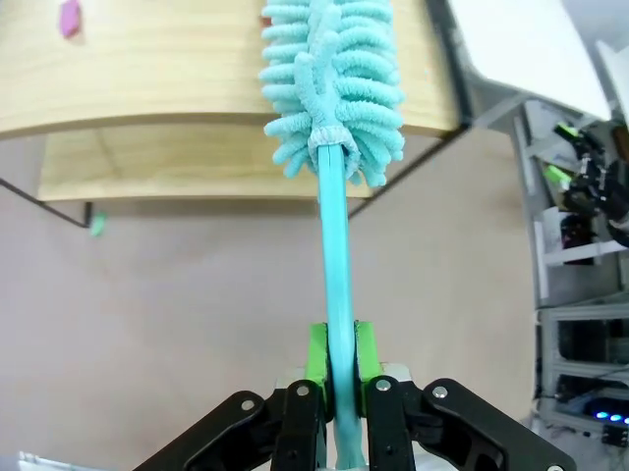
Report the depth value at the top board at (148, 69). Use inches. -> 7.5 in
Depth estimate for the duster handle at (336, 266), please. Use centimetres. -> 13.0 cm
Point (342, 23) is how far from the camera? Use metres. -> 0.130 m
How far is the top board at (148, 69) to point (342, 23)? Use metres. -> 0.133 m
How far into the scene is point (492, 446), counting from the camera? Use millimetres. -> 72 mm
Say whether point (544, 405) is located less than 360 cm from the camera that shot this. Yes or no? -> Yes
